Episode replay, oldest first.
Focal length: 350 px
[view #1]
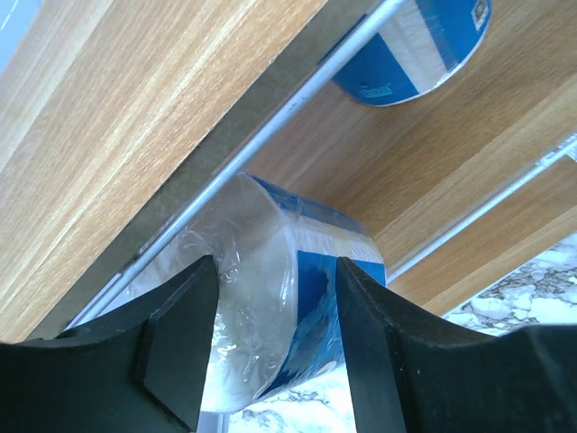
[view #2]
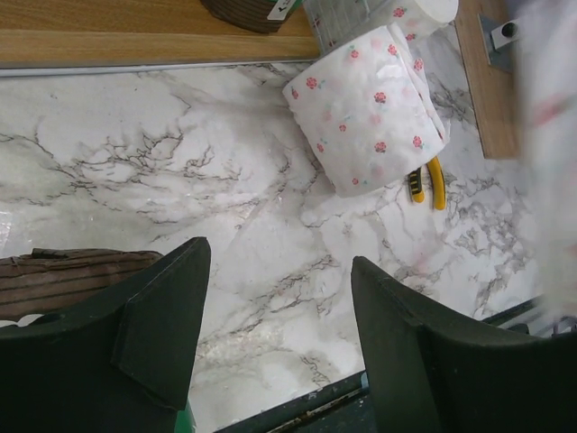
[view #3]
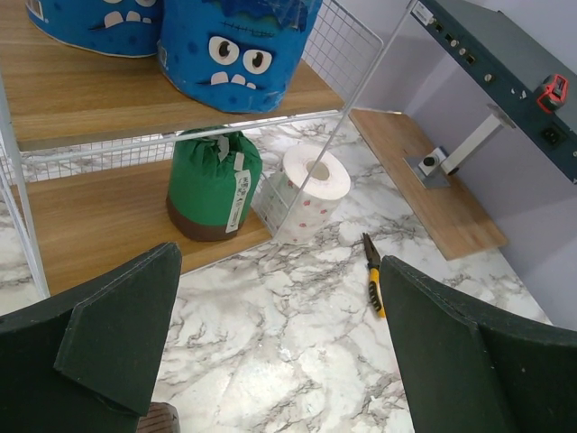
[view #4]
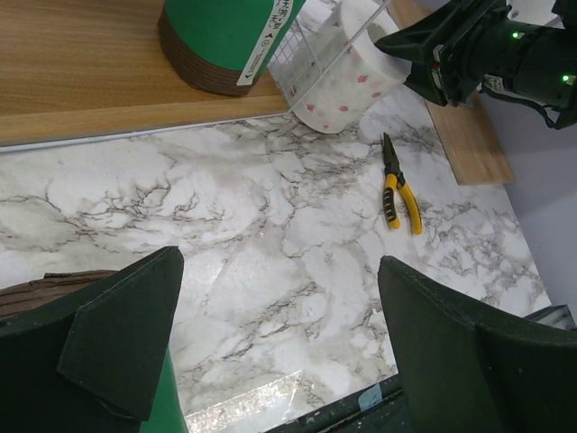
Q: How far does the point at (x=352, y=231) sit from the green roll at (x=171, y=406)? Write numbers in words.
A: two hundred ninety-eight millimetres
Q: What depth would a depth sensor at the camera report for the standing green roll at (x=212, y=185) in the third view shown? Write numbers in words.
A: four hundred thirteen millimetres
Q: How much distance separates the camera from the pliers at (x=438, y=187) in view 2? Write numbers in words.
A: four hundred sixty-seven millimetres
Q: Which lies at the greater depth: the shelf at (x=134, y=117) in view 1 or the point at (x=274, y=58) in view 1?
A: the shelf at (x=134, y=117) in view 1
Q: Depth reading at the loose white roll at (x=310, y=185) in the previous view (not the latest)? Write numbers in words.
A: four hundred ninety-one millimetres
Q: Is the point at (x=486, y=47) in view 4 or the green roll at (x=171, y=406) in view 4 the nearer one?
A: the green roll at (x=171, y=406) in view 4
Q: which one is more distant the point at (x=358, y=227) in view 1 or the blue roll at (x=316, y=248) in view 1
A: the point at (x=358, y=227) in view 1
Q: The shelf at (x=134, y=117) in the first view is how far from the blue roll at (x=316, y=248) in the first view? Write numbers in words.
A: eighty-one millimetres
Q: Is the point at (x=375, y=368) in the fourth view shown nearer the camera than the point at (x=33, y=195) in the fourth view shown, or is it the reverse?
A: the point at (x=33, y=195) in the fourth view shown
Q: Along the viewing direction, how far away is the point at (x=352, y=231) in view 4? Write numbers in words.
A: four hundred thirty-eight millimetres
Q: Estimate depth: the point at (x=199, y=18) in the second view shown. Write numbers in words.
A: two hundred ninety millimetres
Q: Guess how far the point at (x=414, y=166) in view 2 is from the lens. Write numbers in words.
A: two hundred ninety-one millimetres
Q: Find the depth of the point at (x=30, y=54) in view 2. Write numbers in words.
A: two hundred fourteen millimetres
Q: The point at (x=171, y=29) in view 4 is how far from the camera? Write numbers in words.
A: three hundred thirty millimetres
